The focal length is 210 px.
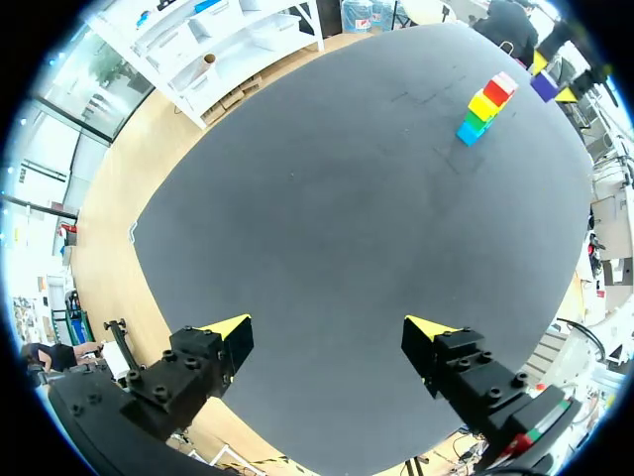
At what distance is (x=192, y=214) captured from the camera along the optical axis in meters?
0.277

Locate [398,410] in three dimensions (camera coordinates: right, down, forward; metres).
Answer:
(0.103, 0.238, 0.213)

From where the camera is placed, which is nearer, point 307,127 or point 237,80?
point 307,127

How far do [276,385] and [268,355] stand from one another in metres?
0.049

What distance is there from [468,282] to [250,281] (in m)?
0.285

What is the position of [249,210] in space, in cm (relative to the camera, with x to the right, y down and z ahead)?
(-10.4, -4.3, 26.6)

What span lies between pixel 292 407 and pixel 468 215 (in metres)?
0.363

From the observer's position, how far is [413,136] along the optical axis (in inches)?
9.91

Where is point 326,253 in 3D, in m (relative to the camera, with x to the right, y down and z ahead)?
(0.000, 0.013, 0.248)

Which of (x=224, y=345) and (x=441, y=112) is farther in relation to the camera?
(x=441, y=112)

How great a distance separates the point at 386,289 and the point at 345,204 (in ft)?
0.371

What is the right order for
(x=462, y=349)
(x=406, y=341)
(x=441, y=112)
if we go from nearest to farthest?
(x=462, y=349)
(x=406, y=341)
(x=441, y=112)

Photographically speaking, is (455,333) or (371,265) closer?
(455,333)

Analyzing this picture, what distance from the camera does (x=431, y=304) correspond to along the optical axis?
0.744 feet

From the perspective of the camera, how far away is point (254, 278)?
0.838 feet

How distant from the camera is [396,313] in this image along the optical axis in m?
0.231

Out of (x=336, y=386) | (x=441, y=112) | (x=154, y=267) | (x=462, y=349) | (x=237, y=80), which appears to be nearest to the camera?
(x=462, y=349)

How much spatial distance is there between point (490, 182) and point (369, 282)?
0.239 meters

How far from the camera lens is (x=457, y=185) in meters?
0.238

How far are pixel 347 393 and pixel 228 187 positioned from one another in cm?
33.2

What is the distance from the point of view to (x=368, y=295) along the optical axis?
0.779ft

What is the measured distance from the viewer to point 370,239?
24.4 centimetres

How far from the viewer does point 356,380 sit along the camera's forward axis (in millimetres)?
227
